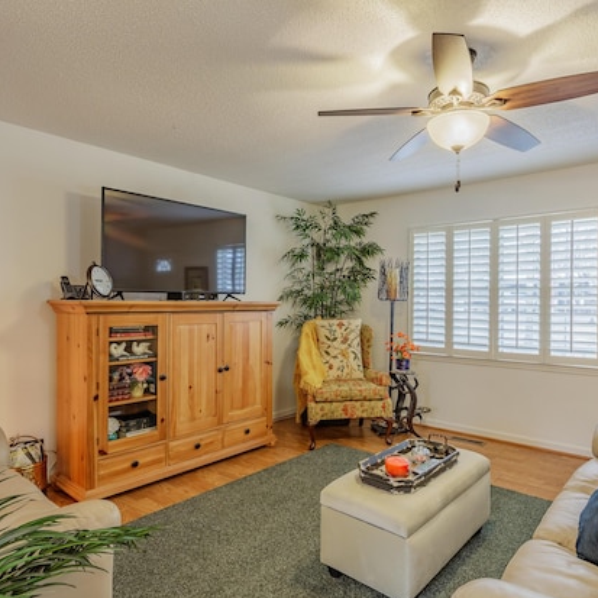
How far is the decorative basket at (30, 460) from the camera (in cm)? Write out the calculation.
Edge pixels: (42, 438), (42, 491)
True size ≈ 34.9 cm
Size in pixels = 491 - 438 = 53 px
Focal length ≈ 430 px
Depth = focal length × true size / size in pixels = 430 × 34.9 / 53 = 283.2 cm
